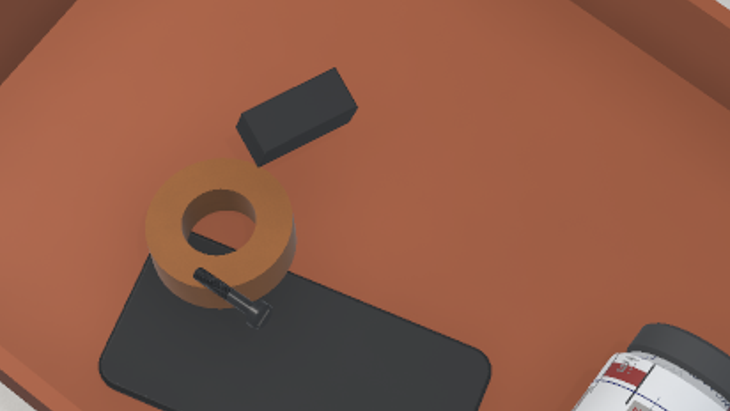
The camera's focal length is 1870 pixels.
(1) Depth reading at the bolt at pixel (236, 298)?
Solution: 0.763 metres
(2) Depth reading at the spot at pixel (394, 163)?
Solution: 0.830 metres
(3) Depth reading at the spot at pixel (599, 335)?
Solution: 0.808 metres
